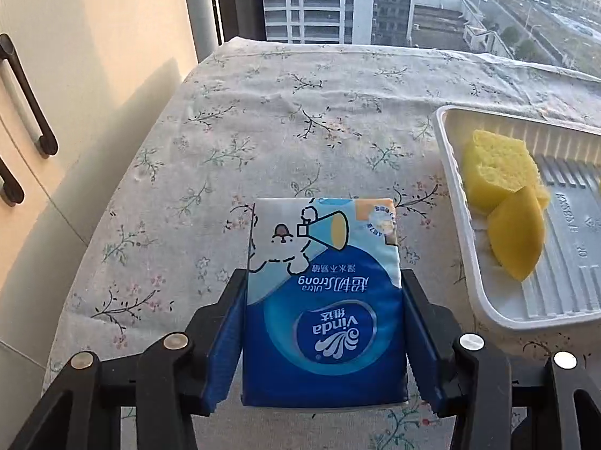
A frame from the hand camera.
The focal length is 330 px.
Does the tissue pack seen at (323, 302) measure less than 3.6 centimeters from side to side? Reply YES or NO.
NO
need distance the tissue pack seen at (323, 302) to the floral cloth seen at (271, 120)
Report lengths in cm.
22.7 centimeters
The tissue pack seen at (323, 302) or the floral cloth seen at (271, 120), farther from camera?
the floral cloth
